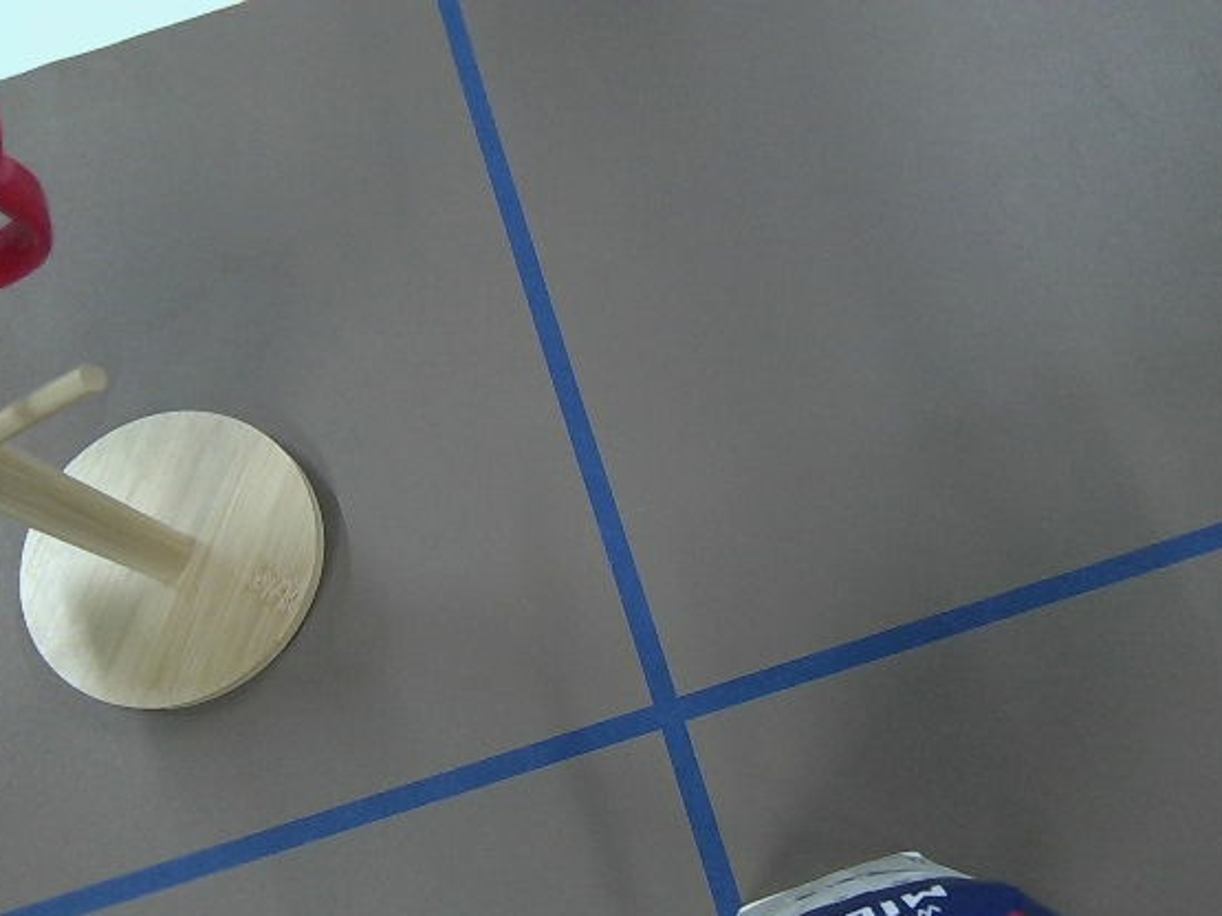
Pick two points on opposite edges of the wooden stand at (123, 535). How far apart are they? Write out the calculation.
Real size ≈ 12.7 cm
Opposite edges: (19, 593), (280, 449)
Size in pixels = sqrt((280 - 19)^2 + (593 - 449)^2) = 298 px
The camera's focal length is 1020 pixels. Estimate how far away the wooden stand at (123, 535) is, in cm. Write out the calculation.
Depth = focal length * real size / size in pixels = 1020 * 12.7 / 298 = 43.5 cm
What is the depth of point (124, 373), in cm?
47.3
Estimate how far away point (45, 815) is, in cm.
42.4
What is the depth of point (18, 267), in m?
0.225
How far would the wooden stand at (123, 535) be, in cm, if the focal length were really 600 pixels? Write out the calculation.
Depth = focal length * real size / size in pixels = 600 * 12.7 / 298 = 25.6 cm
